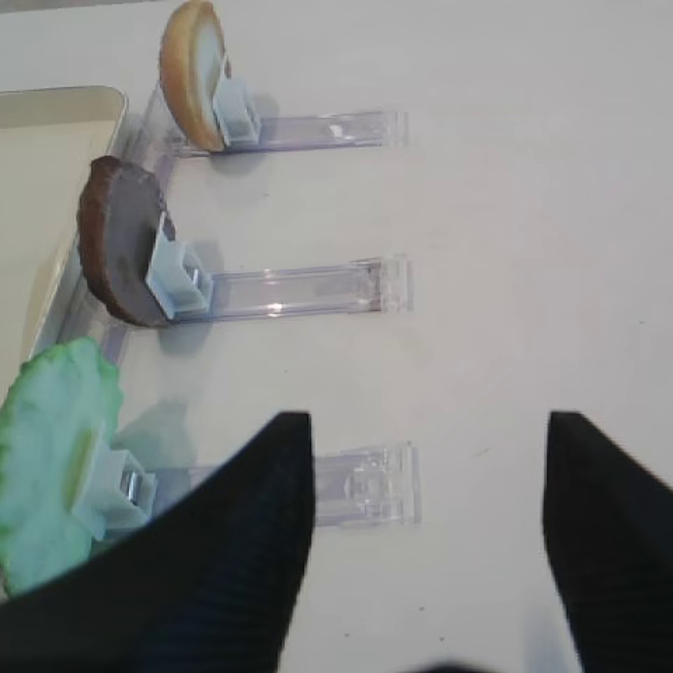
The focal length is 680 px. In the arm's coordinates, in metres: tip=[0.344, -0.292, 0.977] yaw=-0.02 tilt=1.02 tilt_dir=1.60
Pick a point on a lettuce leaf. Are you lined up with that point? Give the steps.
Lettuce leaf: pixel (48, 454)
Spot straight below the gripper: (461, 666)
Error right in the image: about -0.156 m
Error up in the image: about 0.063 m
Image right, in the arm's axes = (cos(yaw), sin(yaw)) = (cos(-0.02), sin(-0.02)) = (1.000, -0.020)
Image up, in the arm's axes = (-sin(yaw), cos(yaw)) = (0.020, 1.000)
Move = error right * image right + error up * image up = -0.156 * (1.000, -0.020) + 0.063 * (0.020, 1.000) = (-0.155, 0.066) m
Target = tip + move = (0.344, -0.292) + (-0.155, 0.066) = (0.189, -0.226) m
Length of the move = sqrt((-0.155)^2 + 0.066^2) = 0.168 m
Lined up (within 0.02 m)? 0.168 >= 0.02, so no
